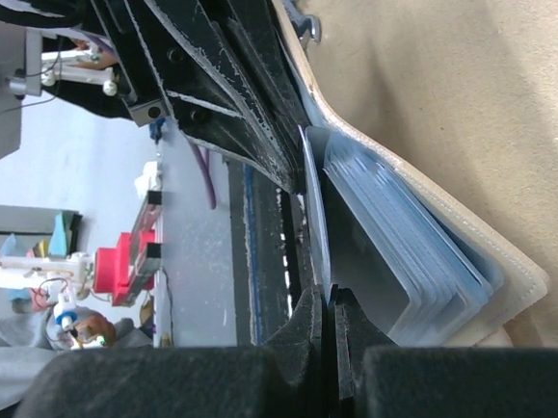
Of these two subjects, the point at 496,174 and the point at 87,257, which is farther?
the point at 87,257

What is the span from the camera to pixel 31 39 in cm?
118.5

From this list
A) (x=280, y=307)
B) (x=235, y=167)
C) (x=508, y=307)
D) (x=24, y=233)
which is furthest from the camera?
(x=24, y=233)

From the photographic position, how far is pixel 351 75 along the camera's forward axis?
0.880ft

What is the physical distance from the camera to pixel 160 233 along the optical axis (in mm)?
863

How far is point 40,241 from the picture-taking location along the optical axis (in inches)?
108.35

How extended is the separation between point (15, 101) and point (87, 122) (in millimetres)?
1789

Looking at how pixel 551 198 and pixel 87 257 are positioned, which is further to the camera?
pixel 87 257

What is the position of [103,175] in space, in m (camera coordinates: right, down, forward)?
(-1.128, -0.218, 2.895)

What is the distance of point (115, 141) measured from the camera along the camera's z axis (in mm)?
2965

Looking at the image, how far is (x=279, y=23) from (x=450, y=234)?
0.117 m

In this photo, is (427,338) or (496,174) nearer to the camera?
(427,338)

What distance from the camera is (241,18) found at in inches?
6.49

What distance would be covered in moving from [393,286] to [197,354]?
0.330 feet

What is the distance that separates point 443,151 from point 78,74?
172.7cm

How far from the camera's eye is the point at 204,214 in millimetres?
554

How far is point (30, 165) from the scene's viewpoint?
277.5cm

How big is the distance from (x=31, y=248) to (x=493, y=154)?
301.8 cm

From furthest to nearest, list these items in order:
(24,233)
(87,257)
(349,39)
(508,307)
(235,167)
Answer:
1. (24,233)
2. (87,257)
3. (235,167)
4. (349,39)
5. (508,307)

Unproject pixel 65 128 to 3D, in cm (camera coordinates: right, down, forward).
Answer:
(-136.0, -51.9, 287.7)

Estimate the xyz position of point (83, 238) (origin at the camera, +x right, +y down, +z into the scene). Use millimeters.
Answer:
(-1202, 182, 2781)

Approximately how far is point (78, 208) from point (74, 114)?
0.632m

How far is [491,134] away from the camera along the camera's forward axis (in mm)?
163
